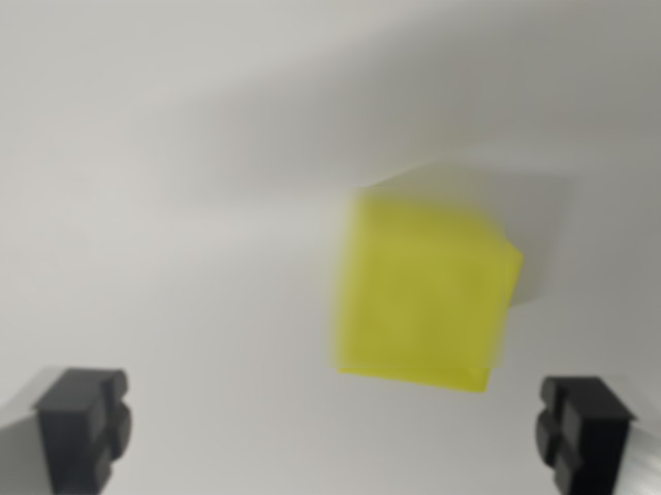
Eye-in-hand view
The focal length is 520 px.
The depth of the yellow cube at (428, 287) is 17.8 cm.
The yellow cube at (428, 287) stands 5.6 cm high.
